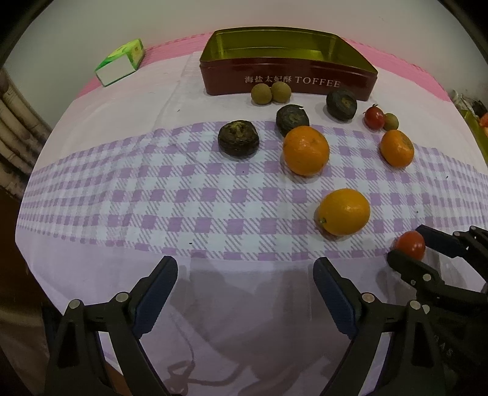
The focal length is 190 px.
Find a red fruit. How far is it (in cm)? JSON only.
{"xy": [373, 116], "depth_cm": 16.2}
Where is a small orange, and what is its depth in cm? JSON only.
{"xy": [305, 147], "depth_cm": 13.3}
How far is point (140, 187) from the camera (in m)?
0.17
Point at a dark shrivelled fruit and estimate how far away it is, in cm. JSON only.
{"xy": [238, 138], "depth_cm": 15.3}
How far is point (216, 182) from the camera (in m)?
0.16
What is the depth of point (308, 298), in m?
0.12
